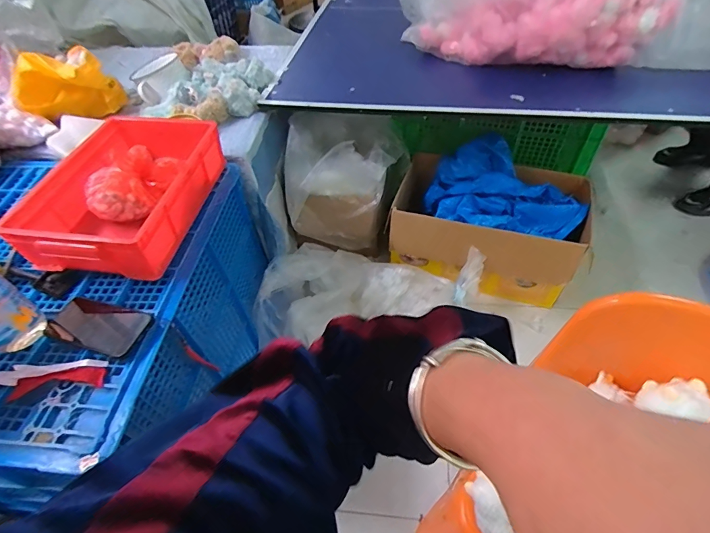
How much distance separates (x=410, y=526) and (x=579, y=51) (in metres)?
1.190

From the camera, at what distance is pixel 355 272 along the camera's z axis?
1.077m

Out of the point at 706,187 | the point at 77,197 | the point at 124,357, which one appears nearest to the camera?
the point at 124,357

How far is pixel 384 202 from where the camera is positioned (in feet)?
4.063

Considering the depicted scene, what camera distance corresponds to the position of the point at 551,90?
1.067 meters

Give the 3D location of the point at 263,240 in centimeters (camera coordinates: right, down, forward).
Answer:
(-24.3, -6.9, 102.8)

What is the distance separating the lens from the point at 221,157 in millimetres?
833

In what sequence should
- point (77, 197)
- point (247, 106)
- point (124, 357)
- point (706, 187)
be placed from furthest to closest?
point (706, 187), point (247, 106), point (77, 197), point (124, 357)

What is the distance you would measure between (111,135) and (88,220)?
18.2cm

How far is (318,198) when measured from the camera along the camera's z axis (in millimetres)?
1076

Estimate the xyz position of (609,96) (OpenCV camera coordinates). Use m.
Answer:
(0.692, -0.464, 1.061)

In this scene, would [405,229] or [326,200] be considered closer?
[326,200]

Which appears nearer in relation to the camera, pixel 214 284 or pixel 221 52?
pixel 214 284

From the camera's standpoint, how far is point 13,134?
0.902 meters

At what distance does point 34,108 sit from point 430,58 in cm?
105.2

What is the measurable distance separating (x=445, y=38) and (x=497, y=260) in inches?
29.19

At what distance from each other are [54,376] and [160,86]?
30.85 inches

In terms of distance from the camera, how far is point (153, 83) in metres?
1.008

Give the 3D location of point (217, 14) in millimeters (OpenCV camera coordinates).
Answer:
(-632, -1159, 1792)

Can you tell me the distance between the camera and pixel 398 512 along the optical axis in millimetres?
849

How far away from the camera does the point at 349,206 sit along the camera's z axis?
3.755 ft

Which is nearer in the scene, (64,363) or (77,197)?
(64,363)

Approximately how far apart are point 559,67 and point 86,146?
3.738 ft
